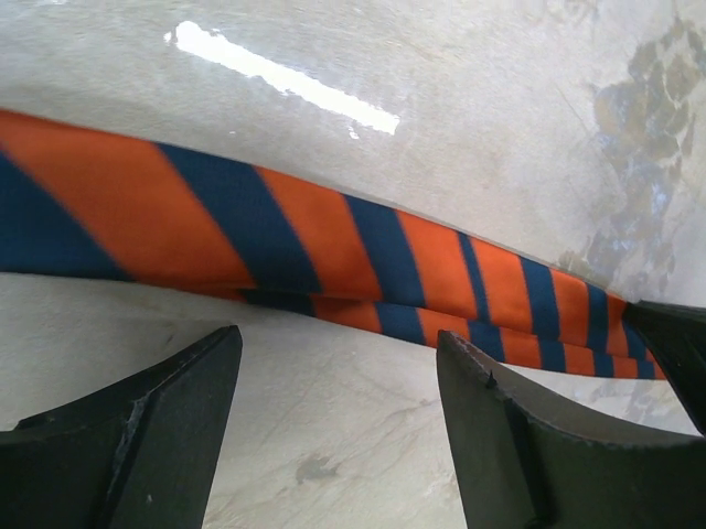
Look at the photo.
Input: how much do we shift the wrist sideways to center the fingers on the orange-and-navy diagonally striped fabric necktie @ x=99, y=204
Output: From here, 62 millimetres to the left.
Input: What's the approach-axis offset to the orange-and-navy diagonally striped fabric necktie from the fingertips?
Output: 9 millimetres more.
